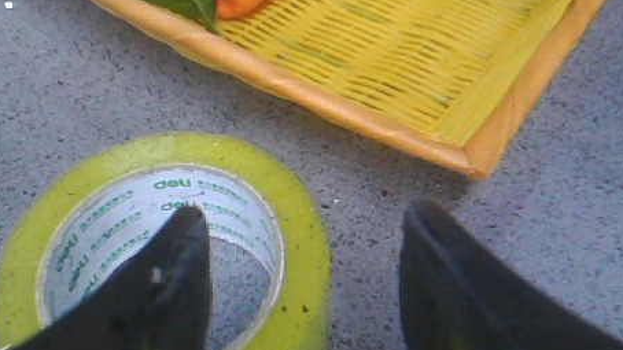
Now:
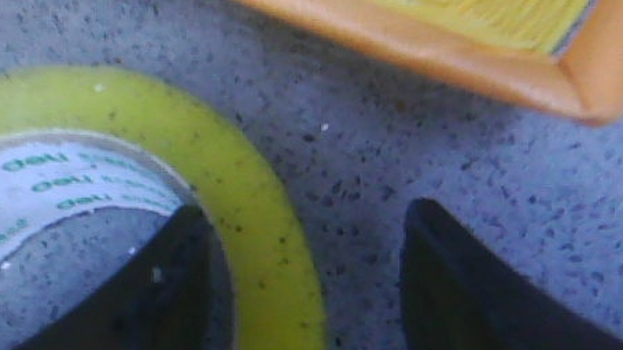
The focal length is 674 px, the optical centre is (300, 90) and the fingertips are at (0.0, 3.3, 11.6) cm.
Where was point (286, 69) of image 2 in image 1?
[314, 164]
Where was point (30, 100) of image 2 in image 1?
[177, 147]
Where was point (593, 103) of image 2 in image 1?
[474, 162]
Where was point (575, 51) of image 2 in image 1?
[470, 141]
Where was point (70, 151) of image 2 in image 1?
[194, 178]
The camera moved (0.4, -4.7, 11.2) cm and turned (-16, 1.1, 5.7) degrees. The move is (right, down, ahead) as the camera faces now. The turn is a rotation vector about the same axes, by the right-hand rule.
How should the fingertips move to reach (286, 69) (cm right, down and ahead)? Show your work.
Match in image 1: (314, 164)
Lens distortion: small
With the camera's turn undone = (314, 164) rotated by (16, -1.1, -5.7) degrees = (299, -26)
Disparity in y = -26 - 69 = -95 px
Pixels from centre = -26 - 90 = -116 px
Depth = (focal length * move down - pixels from centre * move ahead) / disparity = (674 * (-4.7) - (-116) * 11.2) / (-95) = (-3167.8 - (-1299.2)) / (-95) = -1868.6 / (-95) = 19.7 cm
Right of the camera = (x - centre x) * depth / focal length = (286 - 300) * 19.7 / 674 = -0.4 cm
Down from the camera = (y - centre y) * depth / focal length = (69 - 90) * 19.7 / 674 = -0.6 cm
Offset = (right, down, depth) - fingertips = (-0.4, -0.6, 19.7) - (0.0, 3.3, 11.6) = (-0.4, -3.9, 8.1) cm
Between the fingers? no
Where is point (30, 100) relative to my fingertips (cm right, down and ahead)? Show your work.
Match in image 1: (177, 147)
Lens distortion: small
With the camera's turn undone = (177, 147) rotated by (16, -1.1, -5.7) degrees = (159, -30)
Disparity in y = -30 - 100 = -130 px
Pixels from centre = -30 - 90 = -120 px
Depth = (focal length * move down - pixels from centre * move ahead) / disparity = (674 * (-4.7) - (-120) * 11.2) / (-130) = (-3167.8 - (-1344)) / (-130) = -1823.8 / (-130) = 14.0 cm
Right of the camera = (x - centre x) * depth / focal length = (30 - 300) * 14.0 / 674 = -5.6 cm
Down from the camera = (y - centre y) * depth / focal length = (100 - 90) * 14.0 / 674 = 0.2 cm
Offset = (right, down, depth) - fingertips = (-5.6, 0.2, 14.0) - (0.0, 3.3, 11.6) = (-5.6, -3.1, 2.4) cm
Between the fingers? no
